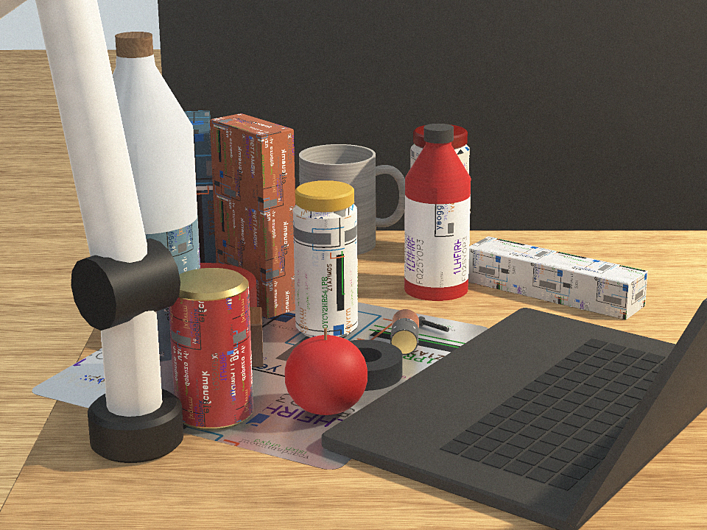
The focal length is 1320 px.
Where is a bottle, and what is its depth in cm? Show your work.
Location: (437, 220)
Opposite edges: (436, 300), (438, 124)
Span in the image = √((438 - 436)² + (300 - 124)²) = 176 px
Physical span ≈ 18.1 cm
Distance from the camera = focal length · physical span / span in the image = 1320 · 18.1 / 176 = 135.8 cm
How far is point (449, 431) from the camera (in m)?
1.062
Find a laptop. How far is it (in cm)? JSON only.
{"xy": [535, 415], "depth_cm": 108.8}
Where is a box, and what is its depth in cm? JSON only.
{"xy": [255, 205], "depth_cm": 128.5}
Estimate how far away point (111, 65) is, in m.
5.476
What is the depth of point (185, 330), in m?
1.062
